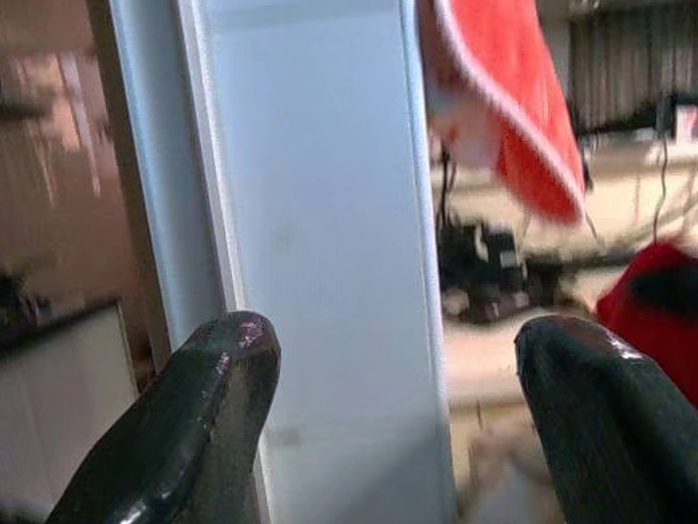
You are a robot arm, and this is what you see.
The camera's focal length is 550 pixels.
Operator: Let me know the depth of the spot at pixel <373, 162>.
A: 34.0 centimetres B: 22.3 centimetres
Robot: A
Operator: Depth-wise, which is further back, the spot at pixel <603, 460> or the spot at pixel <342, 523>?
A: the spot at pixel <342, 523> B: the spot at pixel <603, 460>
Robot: A
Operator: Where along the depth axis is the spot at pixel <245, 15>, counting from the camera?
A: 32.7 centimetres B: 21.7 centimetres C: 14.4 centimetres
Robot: A
